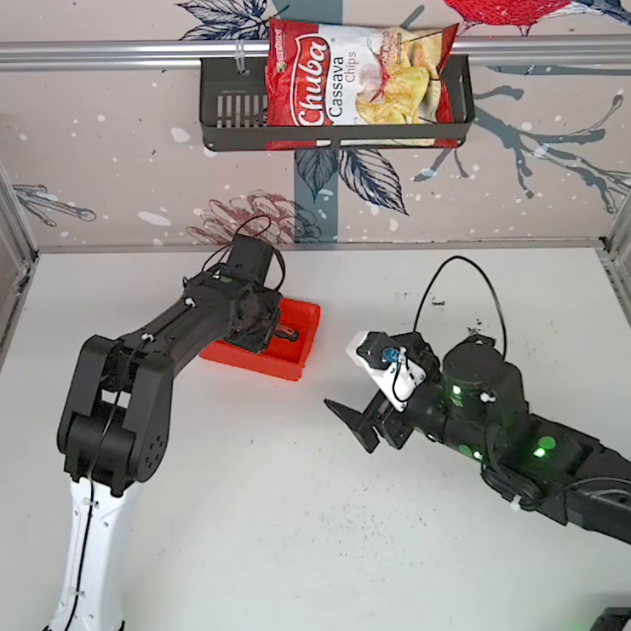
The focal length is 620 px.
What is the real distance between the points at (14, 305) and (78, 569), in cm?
72.7
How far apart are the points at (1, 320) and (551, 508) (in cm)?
102.4
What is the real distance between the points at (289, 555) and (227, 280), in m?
0.391
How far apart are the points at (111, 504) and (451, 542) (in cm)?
49.8
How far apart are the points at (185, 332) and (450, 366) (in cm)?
28.0
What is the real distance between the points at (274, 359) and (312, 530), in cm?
26.8
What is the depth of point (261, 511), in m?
0.894
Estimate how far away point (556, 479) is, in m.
0.550
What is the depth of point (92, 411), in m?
0.595
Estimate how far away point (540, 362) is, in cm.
107.0
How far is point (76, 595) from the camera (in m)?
0.629
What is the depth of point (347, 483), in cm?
92.9
